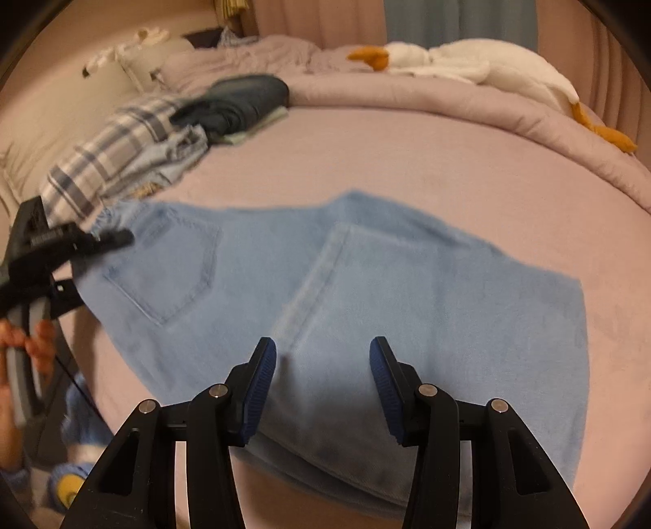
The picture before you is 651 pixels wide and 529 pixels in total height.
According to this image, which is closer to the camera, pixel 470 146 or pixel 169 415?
pixel 169 415

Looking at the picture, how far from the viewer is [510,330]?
0.118 metres

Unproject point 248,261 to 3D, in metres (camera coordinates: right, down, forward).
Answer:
(-0.055, -0.011, 0.173)

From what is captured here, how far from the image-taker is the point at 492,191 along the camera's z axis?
21.7cm

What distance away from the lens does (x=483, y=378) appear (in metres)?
0.107

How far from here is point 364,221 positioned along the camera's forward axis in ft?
0.595

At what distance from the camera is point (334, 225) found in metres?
0.184

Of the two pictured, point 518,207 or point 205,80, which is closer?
point 518,207

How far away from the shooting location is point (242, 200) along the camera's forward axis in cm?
26.1

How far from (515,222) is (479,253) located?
8.8 centimetres

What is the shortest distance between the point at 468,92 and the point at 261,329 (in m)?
0.537

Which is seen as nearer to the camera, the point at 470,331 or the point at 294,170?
the point at 470,331

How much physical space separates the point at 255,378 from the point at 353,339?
6.7 cm

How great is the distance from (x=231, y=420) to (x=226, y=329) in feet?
0.305

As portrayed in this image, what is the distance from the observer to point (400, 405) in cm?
6.9

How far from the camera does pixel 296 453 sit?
0.101 meters

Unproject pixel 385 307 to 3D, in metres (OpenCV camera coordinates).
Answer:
(0.035, 0.018, 0.143)
